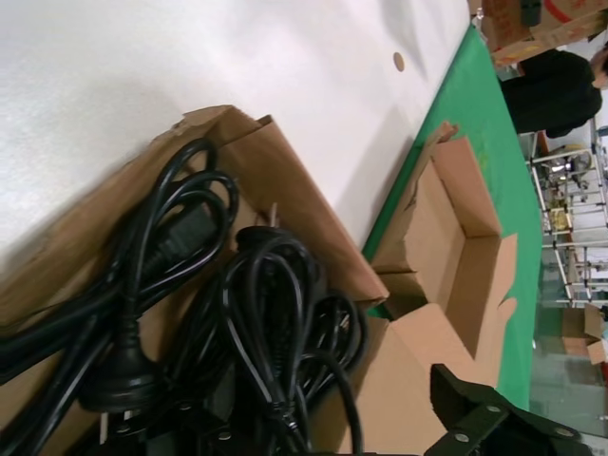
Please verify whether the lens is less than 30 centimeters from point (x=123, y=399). Yep.
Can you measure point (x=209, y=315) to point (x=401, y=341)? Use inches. ~7.1 inches
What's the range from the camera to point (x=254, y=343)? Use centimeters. I'd say 19.0 centimeters.
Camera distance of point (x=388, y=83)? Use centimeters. 46.8 centimeters from the camera.
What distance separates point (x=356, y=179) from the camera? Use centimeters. Approximately 39.0 centimeters.
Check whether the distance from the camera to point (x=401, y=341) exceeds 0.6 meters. Nope.
